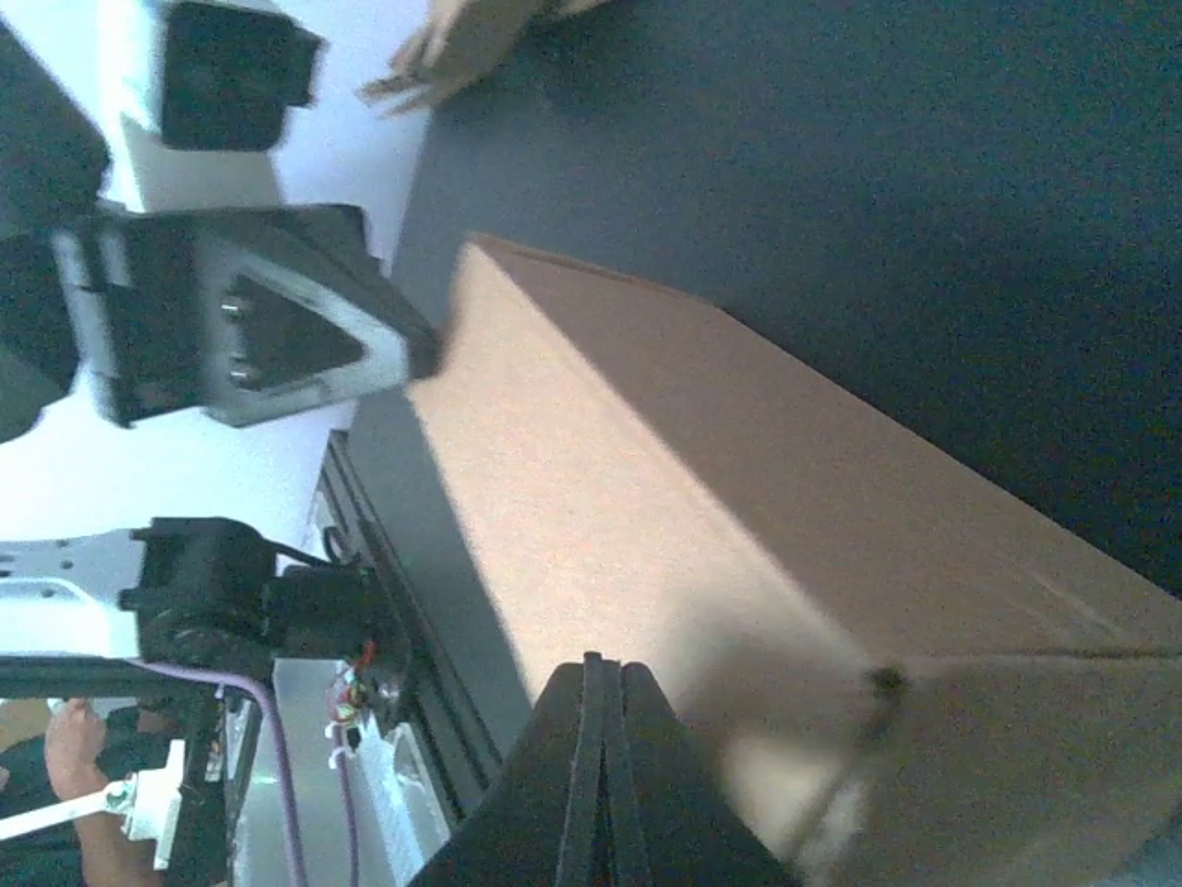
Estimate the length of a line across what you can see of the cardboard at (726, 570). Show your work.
True size ≈ 18.6 cm
Endpoints: (427, 381), (1146, 837)
Size in the image = √((1146 - 427)² + (837 - 381)²) = 851 px
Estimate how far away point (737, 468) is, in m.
0.110
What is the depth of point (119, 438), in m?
0.692
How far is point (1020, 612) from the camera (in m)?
0.094
